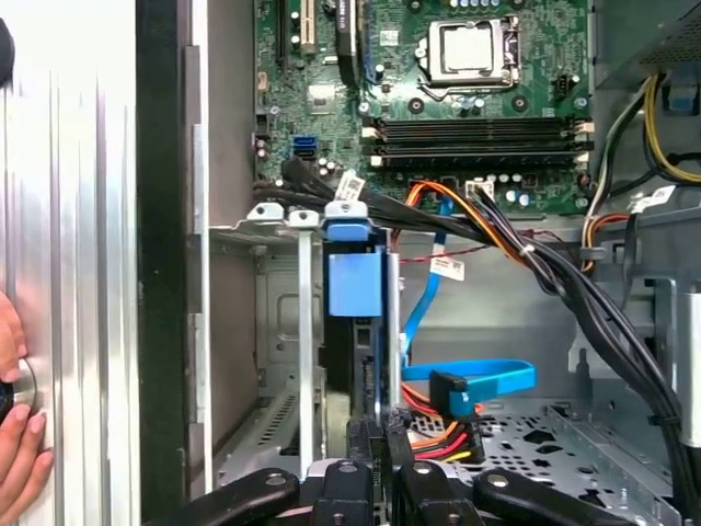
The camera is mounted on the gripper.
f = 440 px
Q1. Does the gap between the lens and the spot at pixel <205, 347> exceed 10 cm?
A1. Yes

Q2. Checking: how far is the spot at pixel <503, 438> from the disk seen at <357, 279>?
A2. Approx. 17.5 cm

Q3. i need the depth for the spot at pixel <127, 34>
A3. Approx. 34.9 cm

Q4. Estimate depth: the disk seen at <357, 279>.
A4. Approx. 18.1 cm

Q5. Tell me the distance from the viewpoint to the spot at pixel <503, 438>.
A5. Approx. 28.1 cm

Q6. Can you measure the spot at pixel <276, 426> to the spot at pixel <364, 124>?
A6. Approx. 20.7 cm

